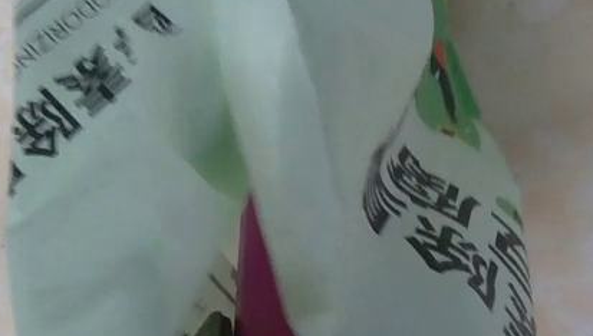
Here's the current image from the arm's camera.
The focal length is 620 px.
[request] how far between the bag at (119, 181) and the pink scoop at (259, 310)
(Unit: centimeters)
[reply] 3.7
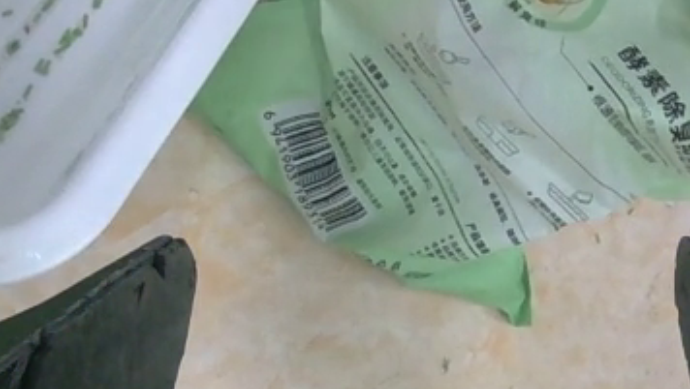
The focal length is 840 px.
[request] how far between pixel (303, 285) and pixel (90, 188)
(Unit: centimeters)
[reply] 20.3
